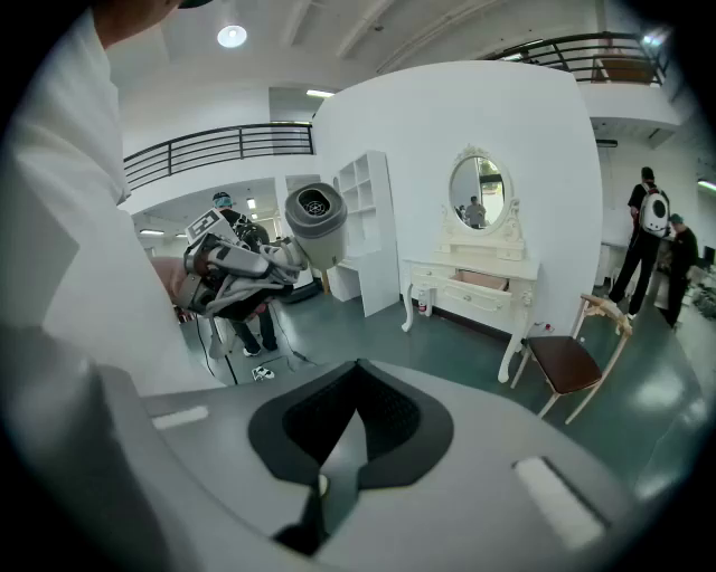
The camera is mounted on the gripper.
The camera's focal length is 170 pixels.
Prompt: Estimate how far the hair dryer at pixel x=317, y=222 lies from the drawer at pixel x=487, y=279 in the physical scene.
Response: ~1075 millimetres

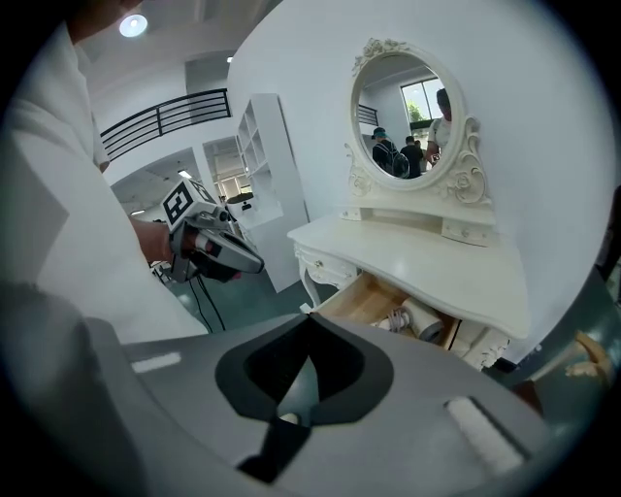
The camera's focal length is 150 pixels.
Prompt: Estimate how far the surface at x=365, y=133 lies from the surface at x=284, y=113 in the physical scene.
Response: ~933 millimetres

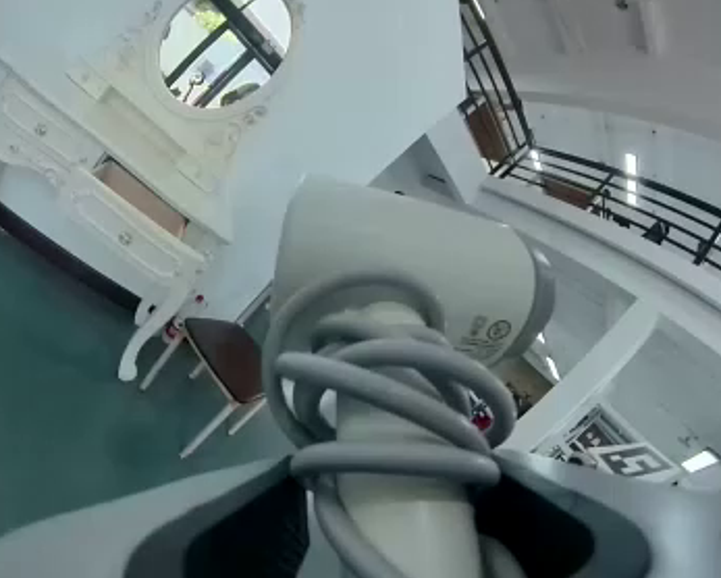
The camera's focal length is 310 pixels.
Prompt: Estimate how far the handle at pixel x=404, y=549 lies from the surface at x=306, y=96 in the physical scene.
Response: ~1530 millimetres

